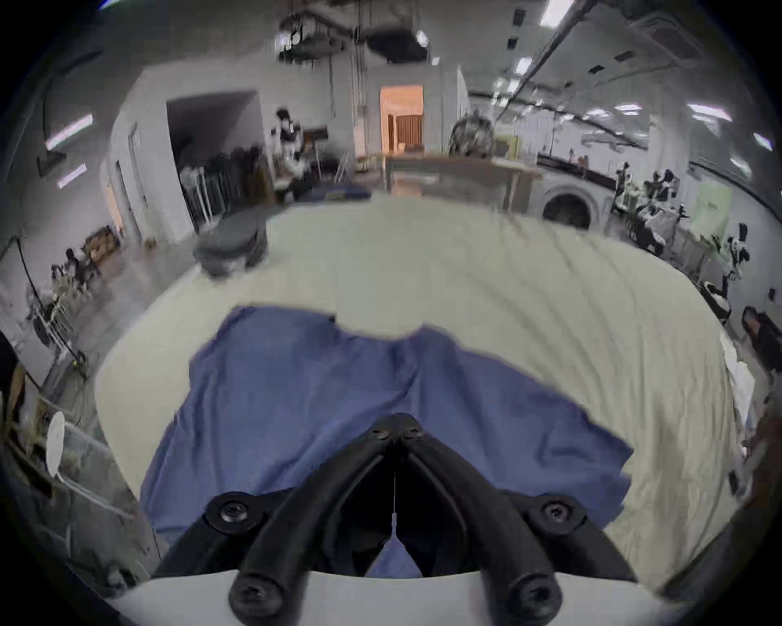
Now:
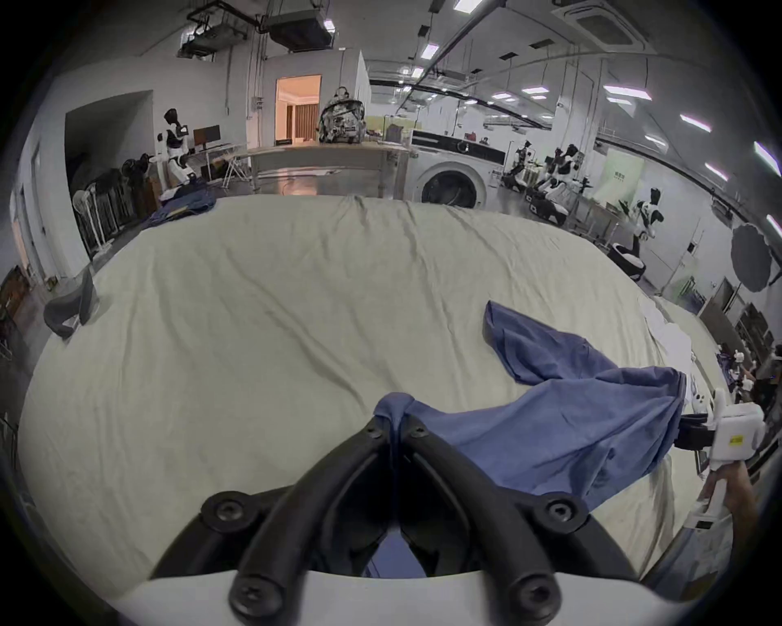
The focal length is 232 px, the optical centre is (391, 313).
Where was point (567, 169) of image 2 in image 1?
[665, 196]
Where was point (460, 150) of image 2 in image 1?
[577, 174]
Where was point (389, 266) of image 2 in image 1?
[559, 274]
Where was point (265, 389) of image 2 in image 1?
[506, 348]
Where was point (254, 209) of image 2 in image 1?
[417, 207]
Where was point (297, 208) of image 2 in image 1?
[458, 212]
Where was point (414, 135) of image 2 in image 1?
[538, 157]
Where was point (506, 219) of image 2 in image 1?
[623, 247]
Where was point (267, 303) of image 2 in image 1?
[482, 286]
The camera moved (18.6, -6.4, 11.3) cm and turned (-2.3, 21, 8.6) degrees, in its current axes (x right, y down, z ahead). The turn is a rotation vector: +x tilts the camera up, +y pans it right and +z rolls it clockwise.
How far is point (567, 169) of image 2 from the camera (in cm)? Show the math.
Same point in image 1: (665, 196)
Lens distortion: too large to triangulate
Depth ≈ 270.5 cm
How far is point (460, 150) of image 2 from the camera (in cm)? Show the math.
Same point in image 1: (577, 174)
Lens distortion: too large to triangulate
Depth ≈ 105.3 cm
